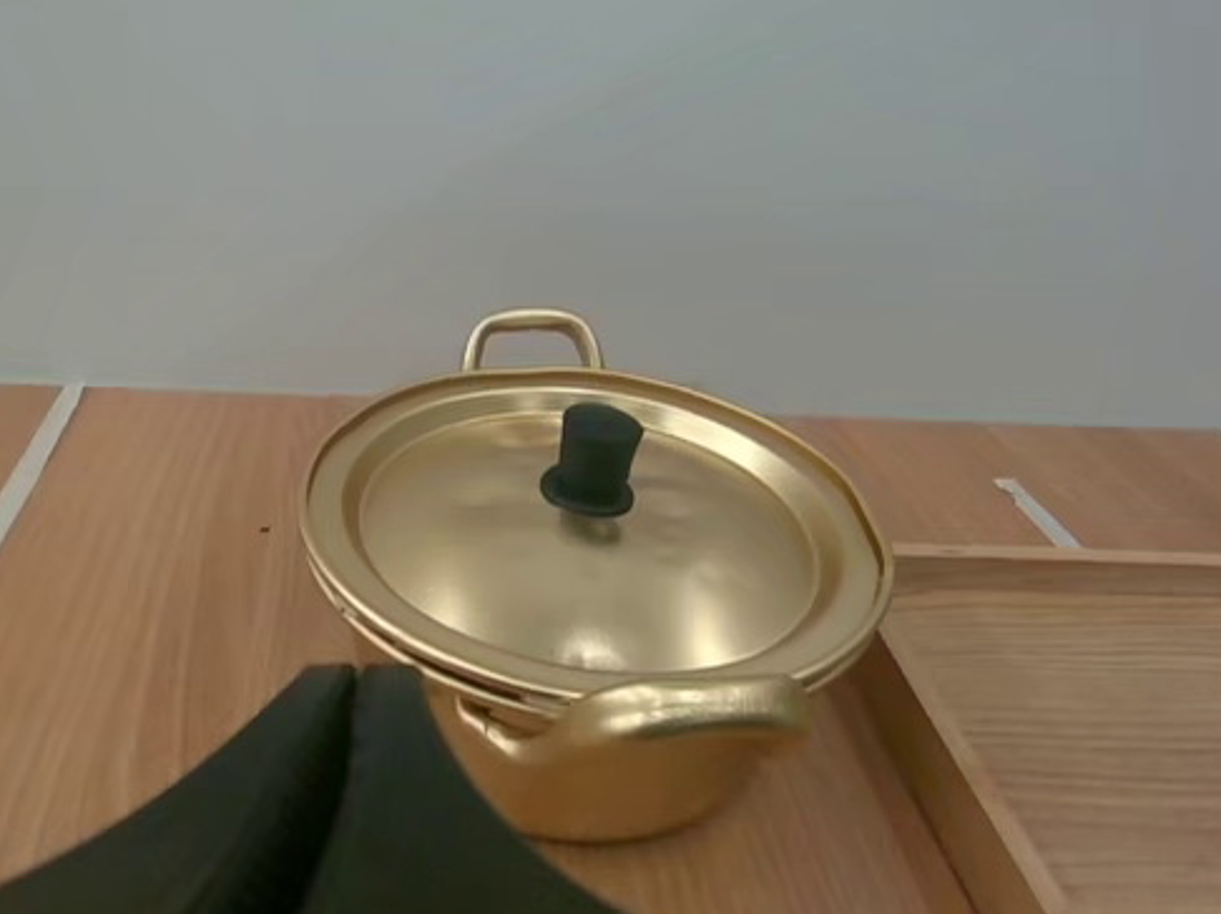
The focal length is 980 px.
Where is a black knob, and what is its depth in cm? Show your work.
Pixel: (586, 480)
Edges: (581, 514), (608, 406)
Size in pixels = sqrt((608 - 581)**2 + (514 - 406)**2) = 111 px
Physical size ~ 3.1 cm
Distance from the camera = focal length * physical size / size in pixels = 980 * 3.1 / 111 = 27.4 cm
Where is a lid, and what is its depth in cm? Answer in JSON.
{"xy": [553, 536], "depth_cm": 26.7}
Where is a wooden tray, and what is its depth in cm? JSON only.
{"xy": [1061, 694], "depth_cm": 32.5}
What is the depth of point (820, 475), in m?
0.311
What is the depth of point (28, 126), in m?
0.413
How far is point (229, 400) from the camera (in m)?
0.478
